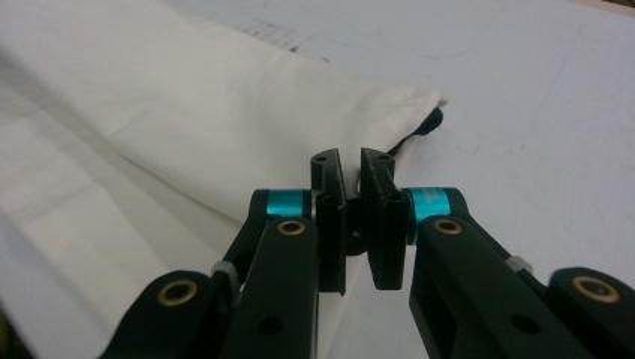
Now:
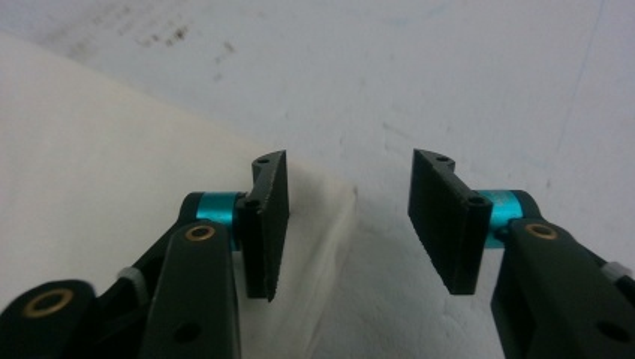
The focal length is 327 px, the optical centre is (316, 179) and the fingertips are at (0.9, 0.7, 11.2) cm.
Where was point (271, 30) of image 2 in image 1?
[351, 55]
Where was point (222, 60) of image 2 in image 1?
[321, 67]
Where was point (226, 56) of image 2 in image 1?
[324, 65]
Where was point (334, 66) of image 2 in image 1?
[393, 77]
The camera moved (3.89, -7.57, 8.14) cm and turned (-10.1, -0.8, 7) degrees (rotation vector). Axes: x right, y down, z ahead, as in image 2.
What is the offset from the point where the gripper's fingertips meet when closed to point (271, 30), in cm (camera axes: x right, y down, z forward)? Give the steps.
Match in image 1: (351, 55)
Lens distortion: small
With the camera's turn undone = (351, 55) rotated by (10.1, 0.8, -7) degrees = (338, -21)
Shift in x = 338 − 271 = 67 px
Pixels from centre = 338 − 316 = 22 px
Depth = (focal length × move right − pixels from centre × move ahead) / shift = (327 × 3.89 − 22 × 8.14) / 67 = (1272.03 − 179.08) / 67 = 1092.95 / 67 = 16.3 cm
Right of the camera = (x − centre x) × depth / focal length = (271 − 316) × 16.3 / 327 = -2.2 cm
Down from the camera = (y − centre y) × depth / focal length = (30 − 179) × 16.3 / 327 = -7.4 cm
From the fingertips = (right, down, depth) − fingertips = (-2.2, -7.4, 16.3) − (0.9, 0.7, 11.2) = (-3.1, -8.1, 5.1) cm
Would closing now pinch that exact spot? no
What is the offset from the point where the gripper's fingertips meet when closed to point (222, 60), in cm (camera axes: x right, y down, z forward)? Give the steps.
Match in image 1: (321, 67)
Lens distortion: small
With the camera's turn undone = (321, 67) rotated by (10.1, 0.8, -7) degrees = (308, -2)
Shift in x = 308 − 222 = 86 px
Pixels from centre = 308 − 316 = -8 px
Depth = (focal length × move right − pixels from centre × move ahead) / shift = (327 × 3.89 − (-8) × 8.14) / 86 = (1272.03 − (-65.12)) / 86 = 1337.15 / 86 = 15.5 cm
Right of the camera = (x − centre x) × depth / focal length = (222 − 316) × 15.5 / 327 = -4.5 cm
Down from the camera = (y − centre y) × depth / focal length = (60 − 179) × 15.5 / 327 = -5.6 cm
From the fingertips = (right, down, depth) − fingertips = (-4.5, -5.6, 15.5) − (0.9, 0.7, 11.2) = (-5.4, -6.3, 4.3) cm
Would closing now pinch that exact spot? no
